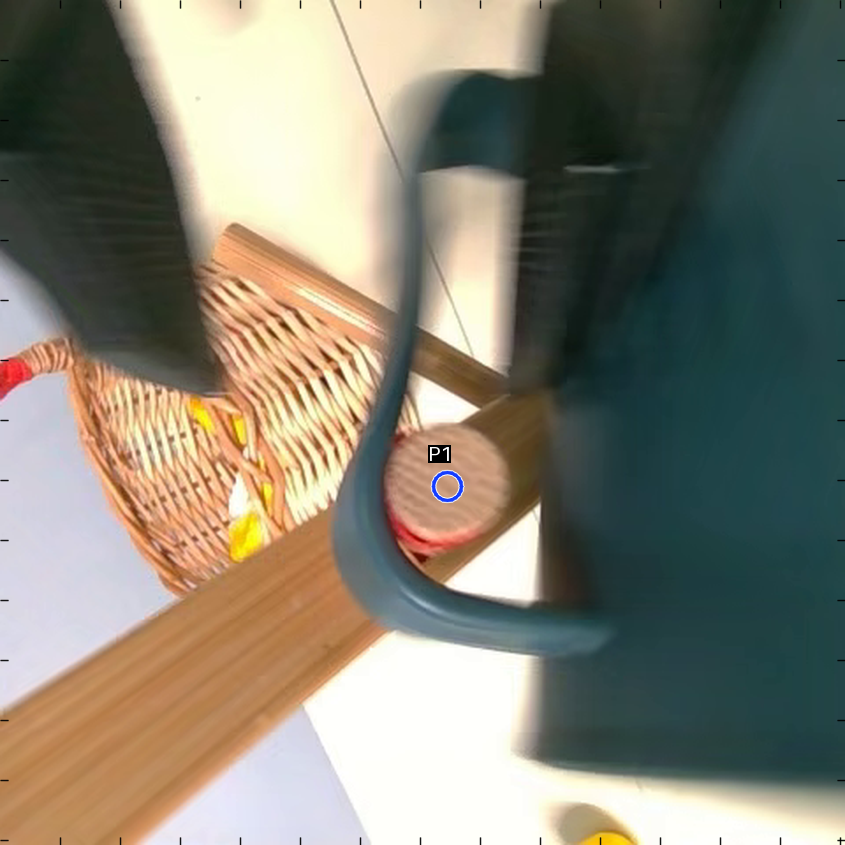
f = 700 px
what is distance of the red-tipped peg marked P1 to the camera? As far as I can tell, the red-tipped peg marked P1 is 86 millimeters from the camera.
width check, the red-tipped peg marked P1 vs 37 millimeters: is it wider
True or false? false
